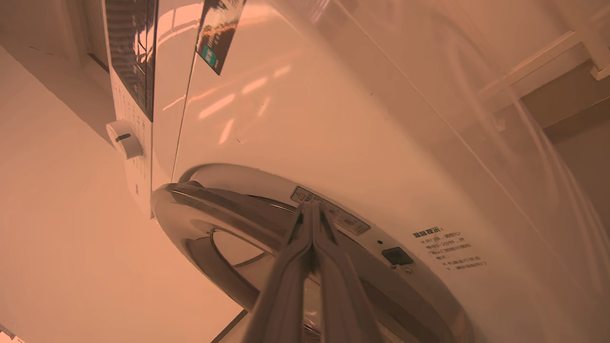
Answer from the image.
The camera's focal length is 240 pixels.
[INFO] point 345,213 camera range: 0.181 meters
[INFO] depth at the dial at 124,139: 0.323 meters
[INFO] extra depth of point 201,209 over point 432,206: 0.034 meters
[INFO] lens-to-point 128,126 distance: 0.328 meters
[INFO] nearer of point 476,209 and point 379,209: Point 476,209
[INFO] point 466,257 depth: 0.155 meters
